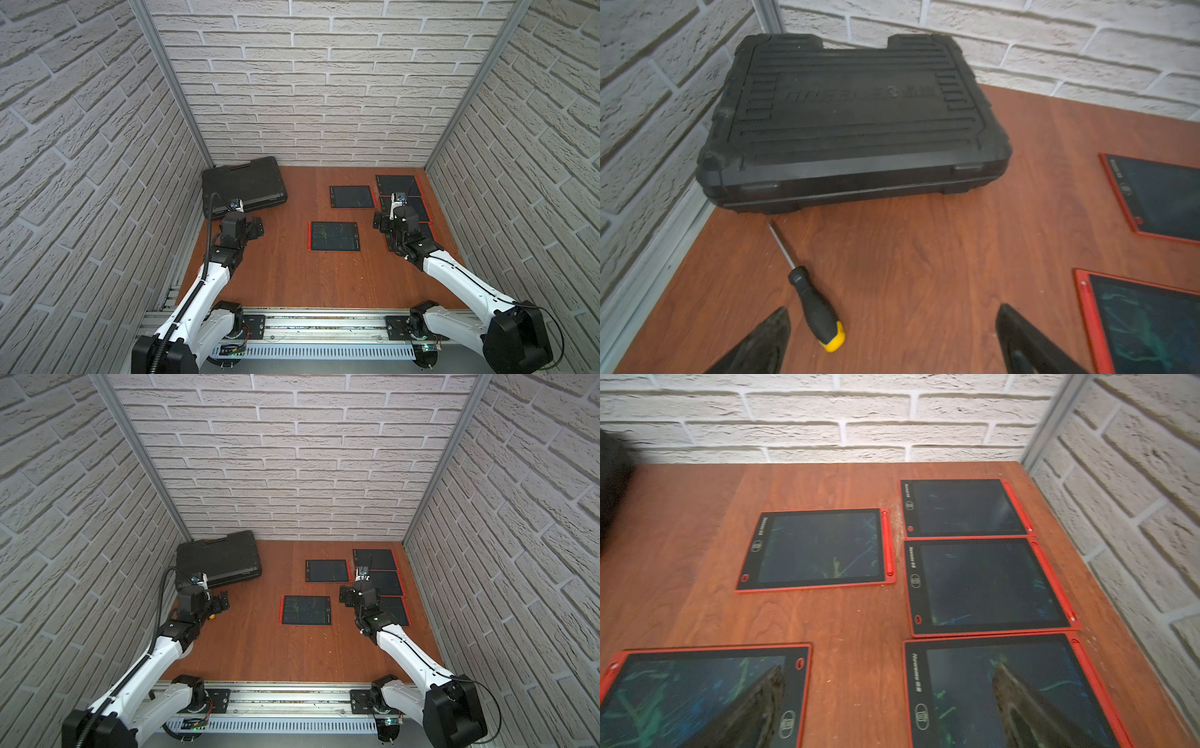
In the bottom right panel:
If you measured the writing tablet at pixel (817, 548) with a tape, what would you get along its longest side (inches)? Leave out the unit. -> 9
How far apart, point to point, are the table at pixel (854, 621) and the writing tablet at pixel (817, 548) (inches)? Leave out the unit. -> 5
